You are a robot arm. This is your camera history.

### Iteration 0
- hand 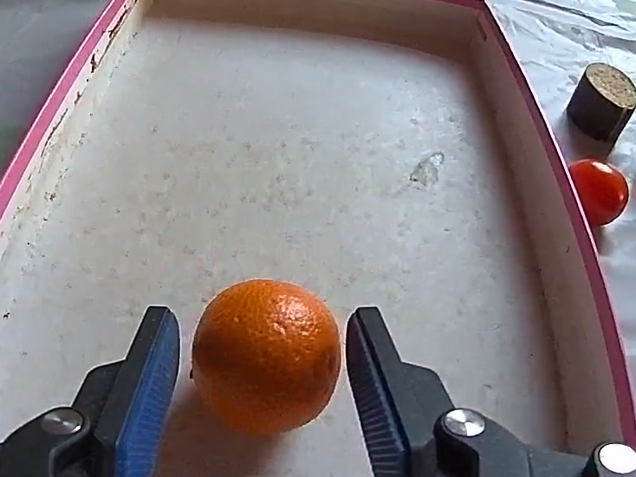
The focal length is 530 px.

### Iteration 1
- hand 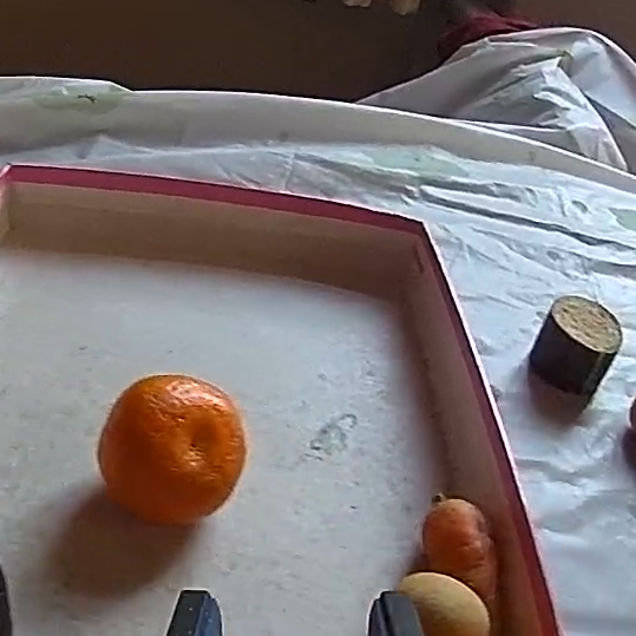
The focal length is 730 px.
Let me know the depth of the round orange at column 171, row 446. Approx. 0.184 m
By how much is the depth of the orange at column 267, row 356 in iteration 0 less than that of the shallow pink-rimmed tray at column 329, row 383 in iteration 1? 0.151 m
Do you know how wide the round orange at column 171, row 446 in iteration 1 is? Approx. 0.039 m
